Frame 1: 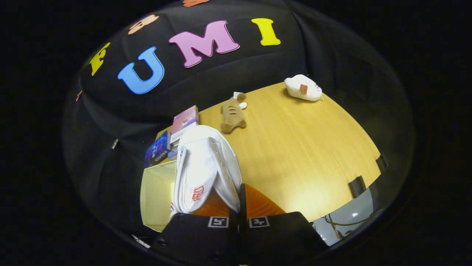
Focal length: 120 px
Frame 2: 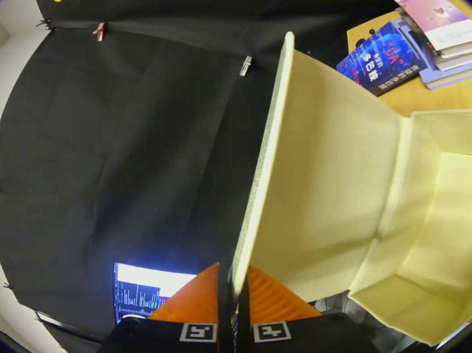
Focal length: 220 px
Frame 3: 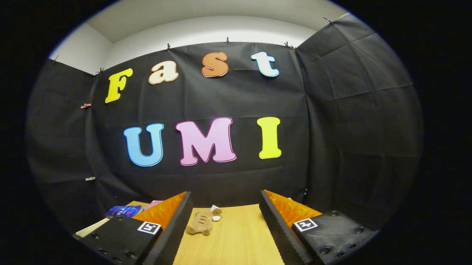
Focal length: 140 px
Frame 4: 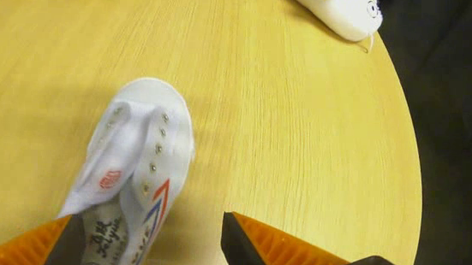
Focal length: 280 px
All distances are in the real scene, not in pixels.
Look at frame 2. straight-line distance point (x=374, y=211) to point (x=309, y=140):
14.1cm
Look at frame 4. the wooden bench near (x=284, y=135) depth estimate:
30.3cm
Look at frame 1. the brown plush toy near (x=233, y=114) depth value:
54.1cm
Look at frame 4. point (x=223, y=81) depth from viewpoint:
32.1cm
